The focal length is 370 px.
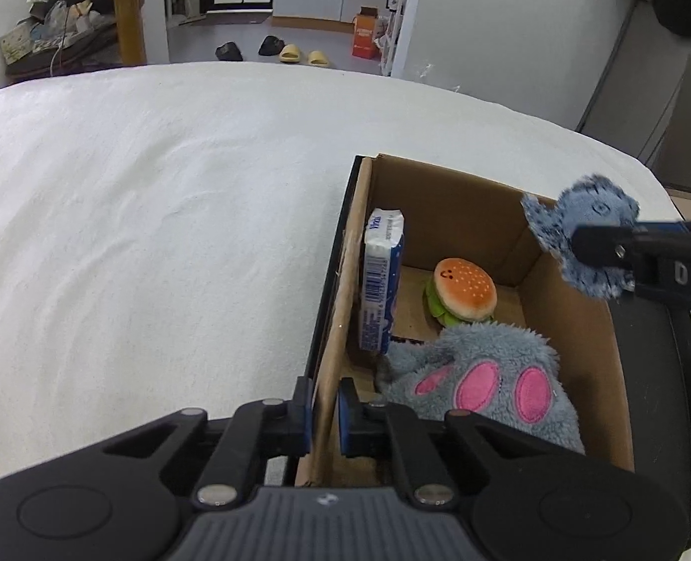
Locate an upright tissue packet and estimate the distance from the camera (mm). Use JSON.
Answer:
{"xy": [381, 280], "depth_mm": 199}

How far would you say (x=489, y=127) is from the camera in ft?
1.758

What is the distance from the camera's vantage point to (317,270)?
30.2 centimetres

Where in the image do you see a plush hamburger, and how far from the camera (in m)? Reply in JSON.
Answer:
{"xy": [466, 290], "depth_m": 0.248}

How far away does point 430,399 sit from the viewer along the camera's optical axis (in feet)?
0.573

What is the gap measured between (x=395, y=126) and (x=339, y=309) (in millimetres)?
407

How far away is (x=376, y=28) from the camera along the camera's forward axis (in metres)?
1.717

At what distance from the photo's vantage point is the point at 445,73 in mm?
1386

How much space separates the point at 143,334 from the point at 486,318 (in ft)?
0.811

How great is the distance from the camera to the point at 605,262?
0.448 ft

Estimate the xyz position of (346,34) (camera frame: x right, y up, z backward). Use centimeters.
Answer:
(3.4, 172.6, -217.7)

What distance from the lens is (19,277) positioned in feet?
0.830

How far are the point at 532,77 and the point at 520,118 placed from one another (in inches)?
42.76

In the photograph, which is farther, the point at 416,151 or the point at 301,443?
the point at 416,151

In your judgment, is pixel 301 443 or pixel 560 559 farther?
pixel 301 443

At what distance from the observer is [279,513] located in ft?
0.170

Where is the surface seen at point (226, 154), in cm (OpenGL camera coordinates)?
(-13.4, 14.6, -39.4)

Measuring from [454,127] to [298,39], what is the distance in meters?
2.021

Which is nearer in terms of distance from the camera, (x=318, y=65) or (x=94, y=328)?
(x=94, y=328)

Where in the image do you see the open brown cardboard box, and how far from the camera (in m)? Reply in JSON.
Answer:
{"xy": [476, 205], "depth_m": 0.248}
